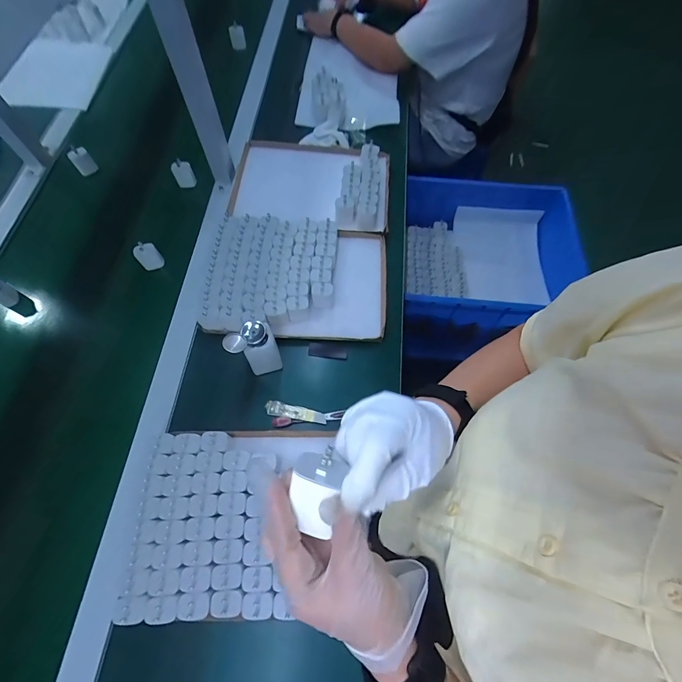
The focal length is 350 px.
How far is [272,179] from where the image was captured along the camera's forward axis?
96.8 centimetres

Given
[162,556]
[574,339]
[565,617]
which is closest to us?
[565,617]

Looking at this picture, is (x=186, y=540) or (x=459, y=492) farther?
(x=186, y=540)

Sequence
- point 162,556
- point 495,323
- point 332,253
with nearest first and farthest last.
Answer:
1. point 162,556
2. point 332,253
3. point 495,323

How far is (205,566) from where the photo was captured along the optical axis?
18.84 inches

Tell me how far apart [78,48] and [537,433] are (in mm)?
1480

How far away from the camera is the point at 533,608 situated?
0.657 feet

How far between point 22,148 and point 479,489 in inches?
44.37

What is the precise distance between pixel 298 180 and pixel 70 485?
36.40 inches

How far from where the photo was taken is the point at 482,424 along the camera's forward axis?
0.959 feet

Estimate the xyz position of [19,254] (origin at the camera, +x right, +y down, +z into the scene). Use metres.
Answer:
(-0.689, -0.187, 0.752)

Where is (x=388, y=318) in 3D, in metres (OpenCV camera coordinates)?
(0.093, -0.044, 0.689)

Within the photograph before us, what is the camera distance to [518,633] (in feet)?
0.66

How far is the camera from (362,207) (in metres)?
0.74

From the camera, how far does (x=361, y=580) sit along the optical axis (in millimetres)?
243

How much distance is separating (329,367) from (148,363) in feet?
1.70

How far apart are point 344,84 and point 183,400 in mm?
849

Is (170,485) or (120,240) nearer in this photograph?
(170,485)

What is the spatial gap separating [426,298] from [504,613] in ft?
2.25

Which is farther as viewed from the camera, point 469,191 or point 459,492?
point 469,191

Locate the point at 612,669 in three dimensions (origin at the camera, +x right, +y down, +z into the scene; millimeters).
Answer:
(128, 155, 165)

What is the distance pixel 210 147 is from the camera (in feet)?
2.47

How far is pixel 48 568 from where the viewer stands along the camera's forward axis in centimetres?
73.8
